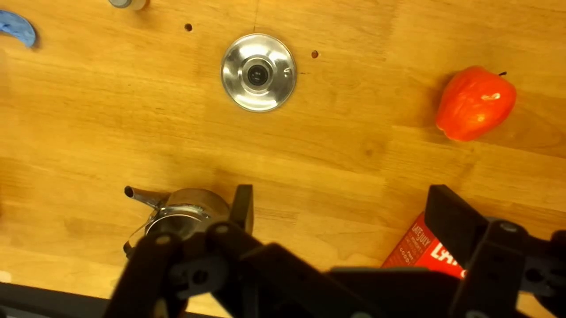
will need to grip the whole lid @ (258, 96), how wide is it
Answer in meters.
0.093
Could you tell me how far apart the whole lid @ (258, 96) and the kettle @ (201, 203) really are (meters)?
0.157
